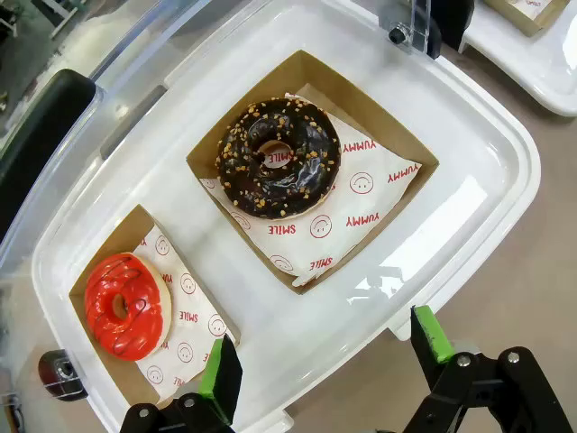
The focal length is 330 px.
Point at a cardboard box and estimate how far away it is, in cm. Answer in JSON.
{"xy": [303, 76], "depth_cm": 24.4}
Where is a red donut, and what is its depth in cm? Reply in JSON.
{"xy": [127, 295], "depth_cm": 24.6}
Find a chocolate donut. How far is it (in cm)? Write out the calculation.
Pixel: (283, 191)
Endpoints: (219, 172), (339, 142)
Apparent size = sqrt((339 - 219)^2 + (172 - 142)^2) = 124 px
Real size ≈ 8.9 cm
Distance from the camera = focal length * real size / apparent size = 330 * 8.9 / 124 = 23.7 cm
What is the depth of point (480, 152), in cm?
21.6
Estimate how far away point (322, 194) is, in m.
0.225
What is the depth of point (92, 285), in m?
0.251
